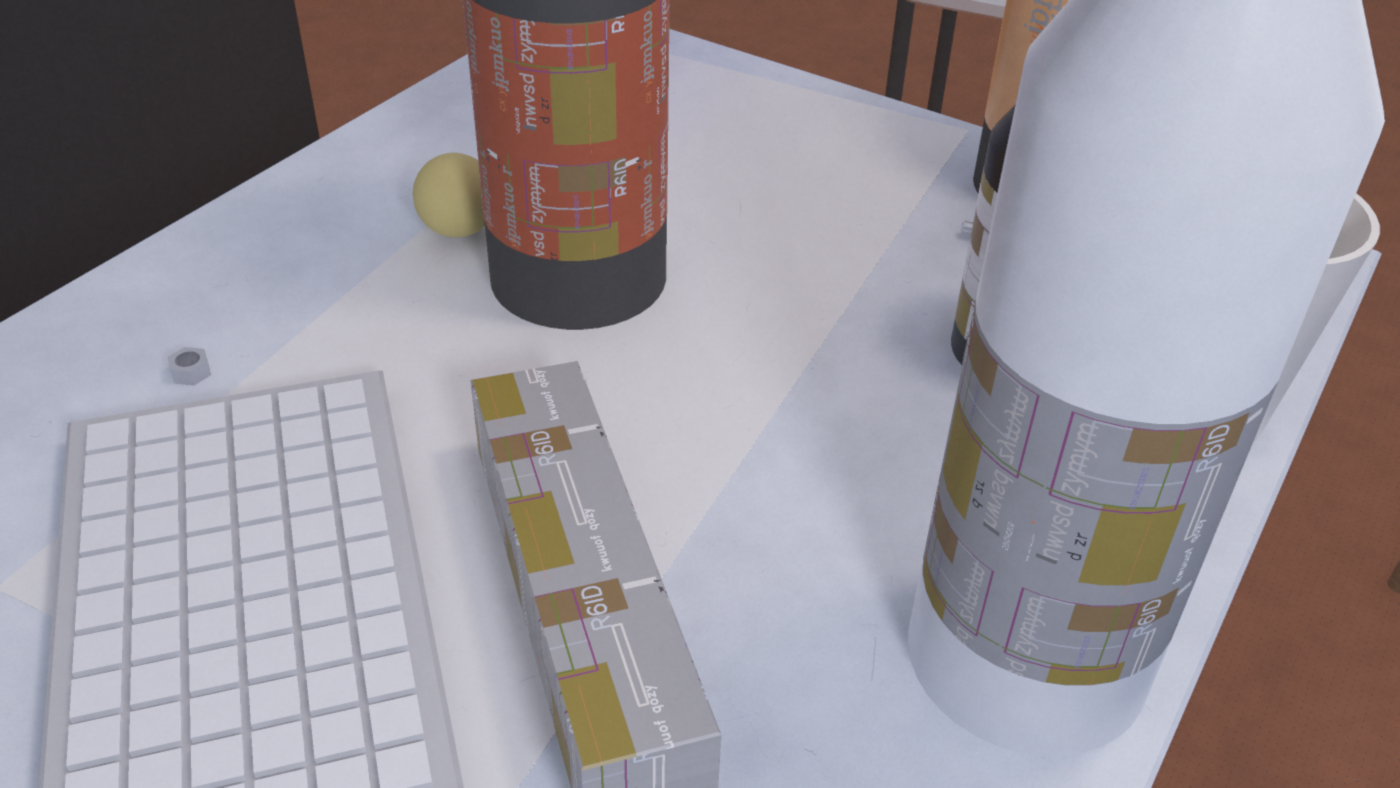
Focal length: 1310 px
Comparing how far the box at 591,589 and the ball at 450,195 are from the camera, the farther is the ball.
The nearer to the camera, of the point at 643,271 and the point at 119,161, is the point at 643,271.
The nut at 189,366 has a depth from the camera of 58.4 centimeters.
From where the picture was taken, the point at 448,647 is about 48.1 centimeters away.
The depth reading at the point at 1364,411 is 198.9 centimeters.
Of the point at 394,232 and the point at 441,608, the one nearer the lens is the point at 441,608.
